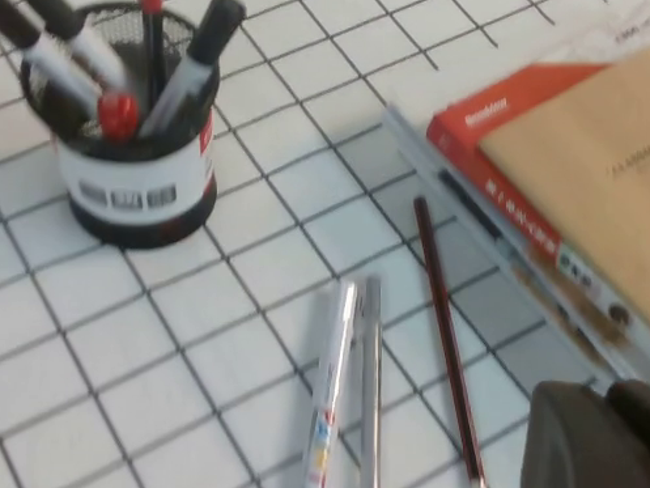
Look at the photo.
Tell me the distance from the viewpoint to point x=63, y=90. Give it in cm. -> around 35.7 centimetres
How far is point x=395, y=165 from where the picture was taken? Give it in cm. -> around 48.1 centimetres
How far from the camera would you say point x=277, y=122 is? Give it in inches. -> around 19.4 inches
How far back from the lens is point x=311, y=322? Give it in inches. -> around 16.5 inches
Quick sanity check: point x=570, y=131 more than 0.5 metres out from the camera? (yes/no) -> no
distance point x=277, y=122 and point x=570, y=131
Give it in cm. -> around 17.2 centimetres
